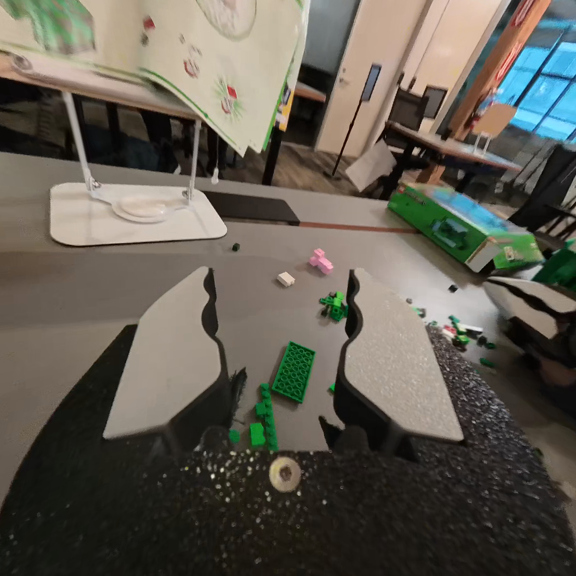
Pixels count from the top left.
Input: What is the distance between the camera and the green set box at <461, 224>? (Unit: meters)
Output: About 0.61 meters.
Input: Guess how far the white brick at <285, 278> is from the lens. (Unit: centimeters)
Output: 38 centimeters from the camera.
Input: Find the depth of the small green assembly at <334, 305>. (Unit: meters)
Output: I'd say 0.37 meters.
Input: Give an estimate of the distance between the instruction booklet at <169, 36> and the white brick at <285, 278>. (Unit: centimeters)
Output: Just about 28 centimeters.
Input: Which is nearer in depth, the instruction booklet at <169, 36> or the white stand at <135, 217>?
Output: The instruction booklet sits closer.
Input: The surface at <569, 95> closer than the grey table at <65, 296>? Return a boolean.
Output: False
